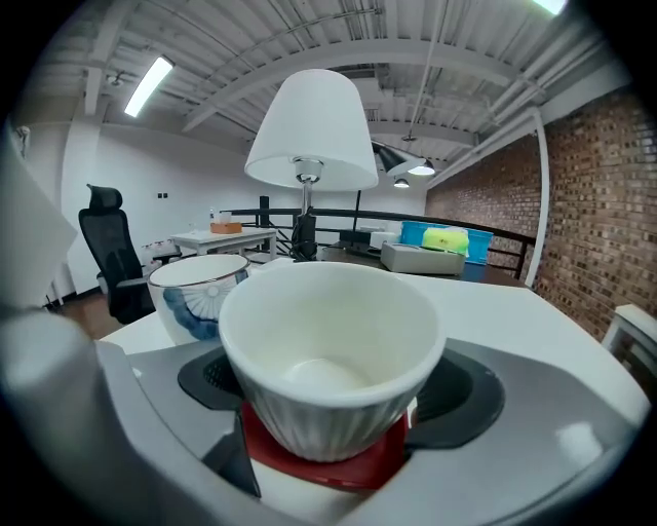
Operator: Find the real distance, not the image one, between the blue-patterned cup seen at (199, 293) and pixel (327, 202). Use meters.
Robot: 5.55 meters
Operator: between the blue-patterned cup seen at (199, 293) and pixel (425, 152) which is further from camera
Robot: pixel (425, 152)
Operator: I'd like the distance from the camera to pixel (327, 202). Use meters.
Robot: 5.27 meters
